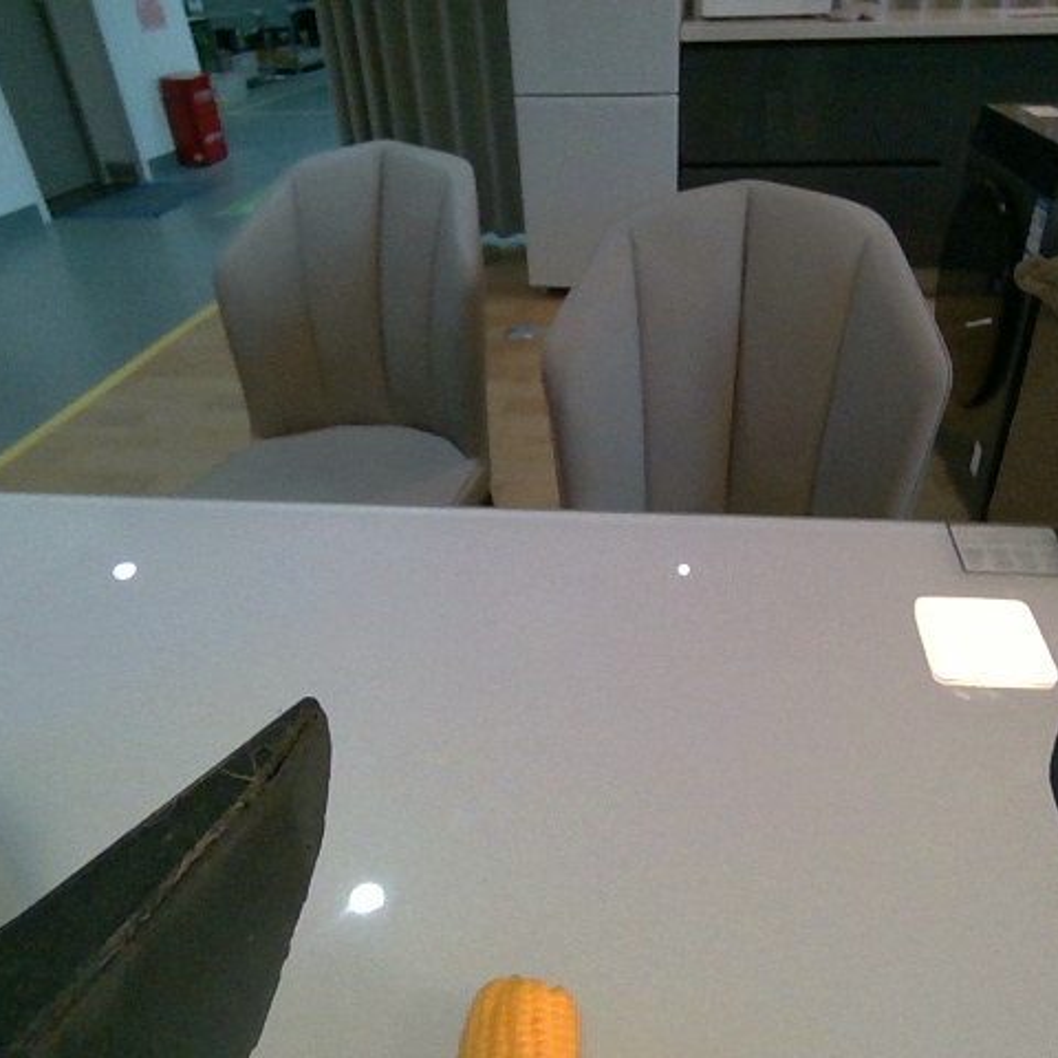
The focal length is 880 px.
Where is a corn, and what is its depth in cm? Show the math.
Location: (521, 1019)
Edge pixels: (468, 1017), (578, 1017)
Size in the image = 578 − 468 = 110 px
Real size ≈ 4.7 cm
Depth = focal length × real size ÷ size in the image = 880 × 4.7 ÷ 110 = 37.6 cm
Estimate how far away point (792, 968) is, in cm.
44.8
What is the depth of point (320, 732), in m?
0.097
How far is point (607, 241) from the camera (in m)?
0.997
